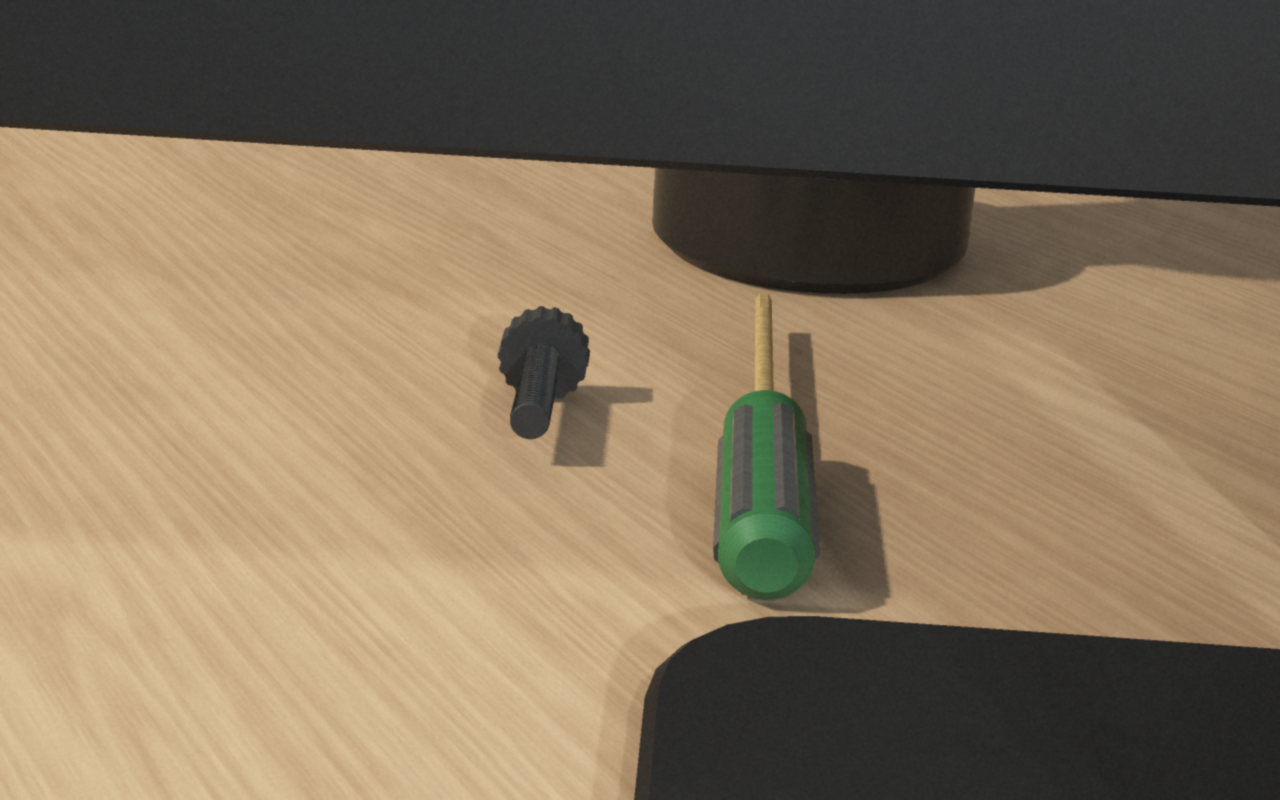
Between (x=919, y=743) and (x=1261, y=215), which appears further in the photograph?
(x=1261, y=215)

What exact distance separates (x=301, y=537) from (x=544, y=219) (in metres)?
0.194

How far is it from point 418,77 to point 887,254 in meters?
0.293

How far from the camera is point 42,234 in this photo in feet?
1.494

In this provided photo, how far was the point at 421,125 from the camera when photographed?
0.517ft

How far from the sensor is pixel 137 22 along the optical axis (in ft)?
0.510

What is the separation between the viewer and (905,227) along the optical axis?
0.436 m

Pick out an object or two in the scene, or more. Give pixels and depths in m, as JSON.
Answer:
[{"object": "screwdriver", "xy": [765, 484], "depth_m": 0.301}]

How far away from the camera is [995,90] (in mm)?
153

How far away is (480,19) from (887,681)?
0.139m

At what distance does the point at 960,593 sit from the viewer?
304 millimetres

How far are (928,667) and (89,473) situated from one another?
0.164m

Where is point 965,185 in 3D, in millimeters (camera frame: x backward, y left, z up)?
(-158, -29, 19)

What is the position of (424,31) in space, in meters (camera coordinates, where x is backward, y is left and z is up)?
(-0.154, 0.019, 0.033)

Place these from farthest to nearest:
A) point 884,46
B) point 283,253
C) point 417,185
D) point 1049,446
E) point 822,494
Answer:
point 417,185 > point 283,253 > point 1049,446 > point 822,494 > point 884,46

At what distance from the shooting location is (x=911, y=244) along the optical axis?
0.439 meters

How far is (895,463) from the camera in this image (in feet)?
1.153

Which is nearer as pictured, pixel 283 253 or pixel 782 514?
pixel 782 514
